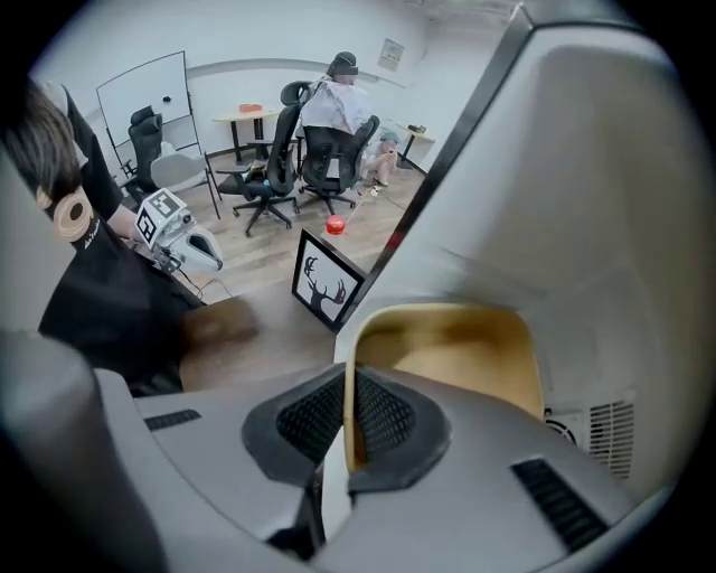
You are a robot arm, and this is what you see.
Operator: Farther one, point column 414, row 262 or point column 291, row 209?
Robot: Comparing point column 414, row 262 with point column 291, row 209, the object at greater depth is point column 291, row 209.
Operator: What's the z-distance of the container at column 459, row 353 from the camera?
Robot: The container at column 459, row 353 lies at roughly 12.9cm from the camera.
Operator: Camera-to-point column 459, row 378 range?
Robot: In camera coordinates, point column 459, row 378 has a depth of 12.1cm.
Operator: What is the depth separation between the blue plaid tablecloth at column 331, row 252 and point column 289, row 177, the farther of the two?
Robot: I can't spot any blue plaid tablecloth.
